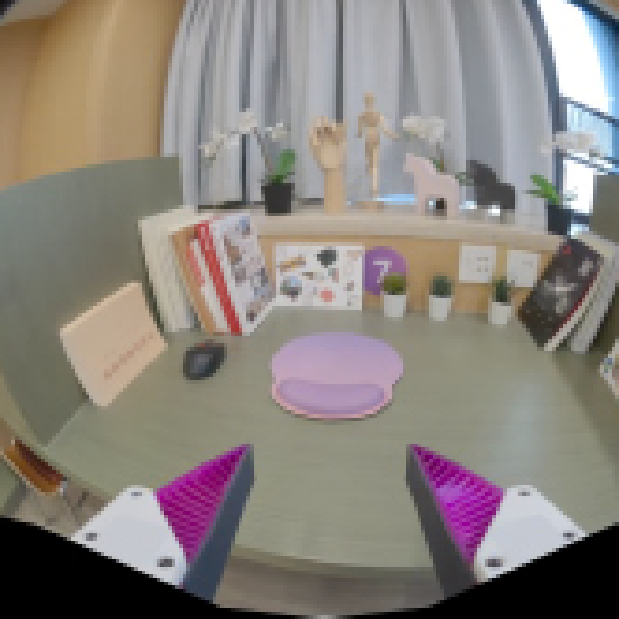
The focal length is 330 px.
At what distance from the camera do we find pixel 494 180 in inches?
25.85

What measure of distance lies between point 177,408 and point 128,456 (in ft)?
0.398

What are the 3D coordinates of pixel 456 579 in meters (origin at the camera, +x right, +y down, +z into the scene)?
(0.041, 0.077, 0.061)

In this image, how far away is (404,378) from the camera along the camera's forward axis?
52.1 cm

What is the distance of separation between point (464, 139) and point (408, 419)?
0.864 metres

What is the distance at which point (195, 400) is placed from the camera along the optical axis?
49.3 centimetres

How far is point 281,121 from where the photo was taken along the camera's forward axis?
3.402ft

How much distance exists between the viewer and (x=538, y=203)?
0.889 meters

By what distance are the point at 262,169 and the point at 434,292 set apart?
67.5cm

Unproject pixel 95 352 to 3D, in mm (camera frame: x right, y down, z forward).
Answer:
(-379, 70, 479)

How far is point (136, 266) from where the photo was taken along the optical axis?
0.622m

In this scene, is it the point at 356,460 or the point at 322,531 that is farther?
the point at 356,460

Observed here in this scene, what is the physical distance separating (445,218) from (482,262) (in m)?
0.139

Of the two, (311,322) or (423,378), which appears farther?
(311,322)

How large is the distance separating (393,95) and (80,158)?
1.016 m

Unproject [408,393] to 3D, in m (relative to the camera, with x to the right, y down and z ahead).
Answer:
(0.154, 0.131, 0.484)

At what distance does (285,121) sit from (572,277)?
102.0 centimetres

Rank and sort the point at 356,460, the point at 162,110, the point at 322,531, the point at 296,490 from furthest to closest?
1. the point at 162,110
2. the point at 356,460
3. the point at 296,490
4. the point at 322,531

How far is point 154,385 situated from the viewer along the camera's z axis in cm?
53.1

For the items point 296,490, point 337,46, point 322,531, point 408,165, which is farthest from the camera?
point 337,46

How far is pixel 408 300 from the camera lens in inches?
29.81

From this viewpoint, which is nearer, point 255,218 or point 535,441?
point 535,441

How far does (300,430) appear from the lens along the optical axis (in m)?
0.428
